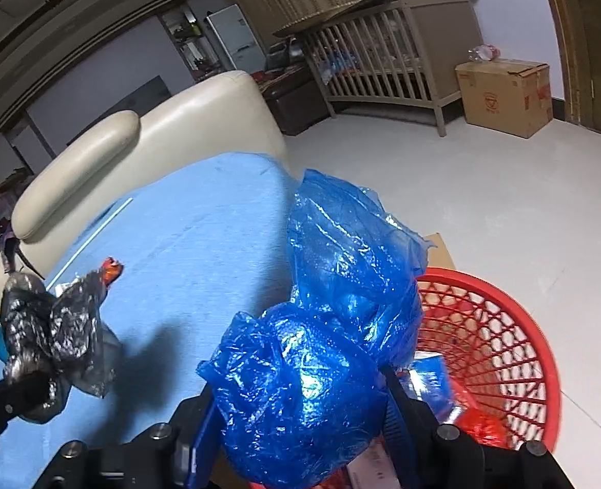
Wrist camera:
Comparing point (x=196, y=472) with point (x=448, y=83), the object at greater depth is point (x=448, y=83).
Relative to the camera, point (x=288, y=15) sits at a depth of 2.89 m.
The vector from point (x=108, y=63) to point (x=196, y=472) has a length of 5.05 m.
